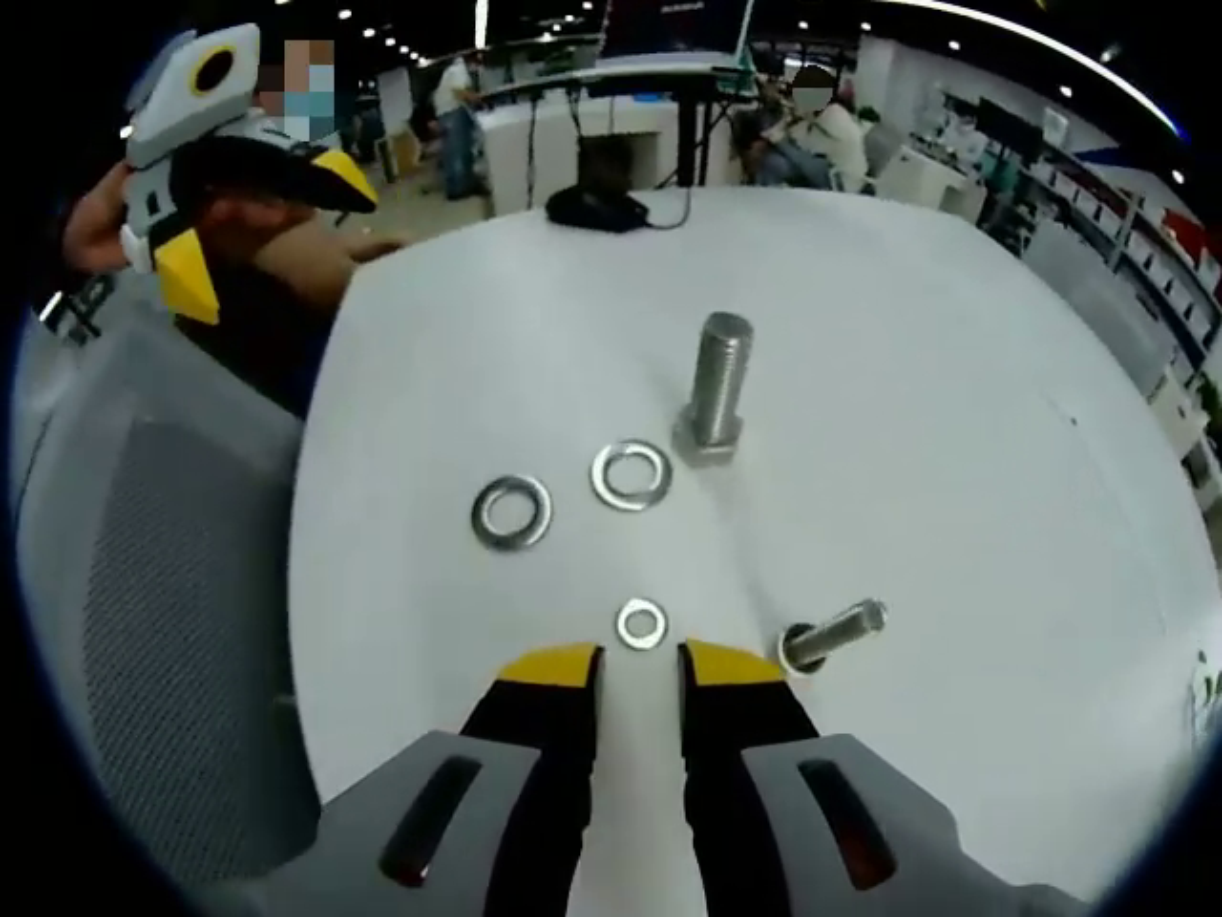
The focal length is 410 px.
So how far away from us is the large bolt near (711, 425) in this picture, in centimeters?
16.8

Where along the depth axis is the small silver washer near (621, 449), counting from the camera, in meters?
0.186

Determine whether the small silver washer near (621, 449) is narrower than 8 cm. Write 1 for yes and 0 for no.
1

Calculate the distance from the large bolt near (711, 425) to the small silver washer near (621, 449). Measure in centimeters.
4.3

